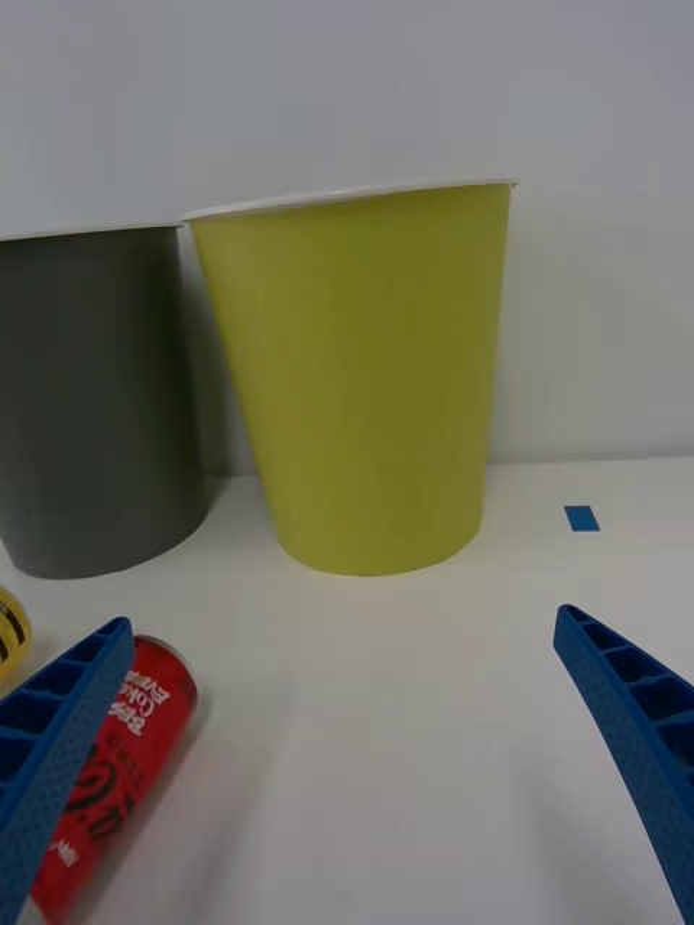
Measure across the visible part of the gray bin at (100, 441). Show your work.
True span ≈ 22.9 cm
Edge pixels: (76, 235), (107, 572)
Apparent span = √((107 - 76)² + (572 - 235)²) = 338 px
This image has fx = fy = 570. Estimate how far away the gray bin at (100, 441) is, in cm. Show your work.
Depth = focal length · true span / apparent span = 570 · 22.9 / 338 = 38.6 cm
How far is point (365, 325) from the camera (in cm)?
29.2
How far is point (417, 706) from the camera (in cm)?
27.2
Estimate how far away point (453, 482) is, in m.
0.363
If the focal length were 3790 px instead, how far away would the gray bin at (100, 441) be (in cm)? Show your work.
Depth = focal length · true span / apparent span = 3790 · 22.9 / 338 = 256.8 cm
